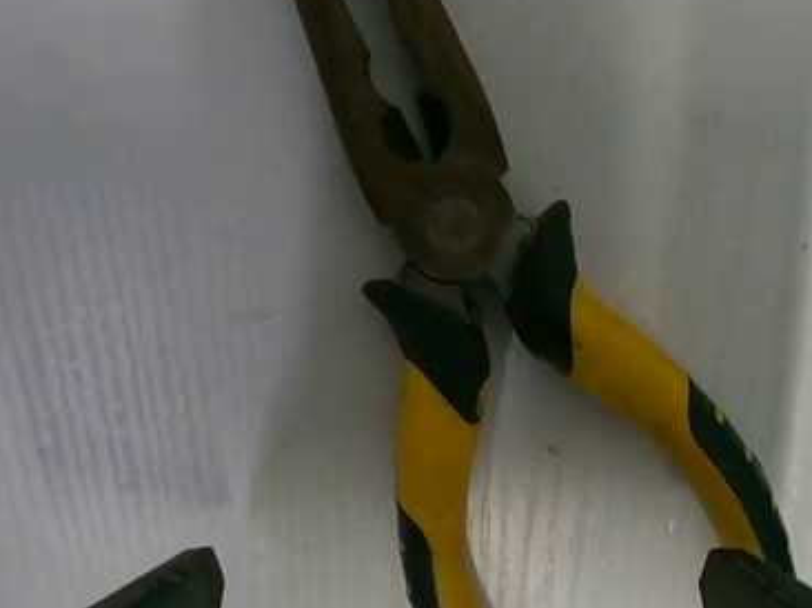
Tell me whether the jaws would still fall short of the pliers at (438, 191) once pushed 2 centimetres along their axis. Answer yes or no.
Yes.
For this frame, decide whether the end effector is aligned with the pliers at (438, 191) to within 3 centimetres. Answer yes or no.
No.
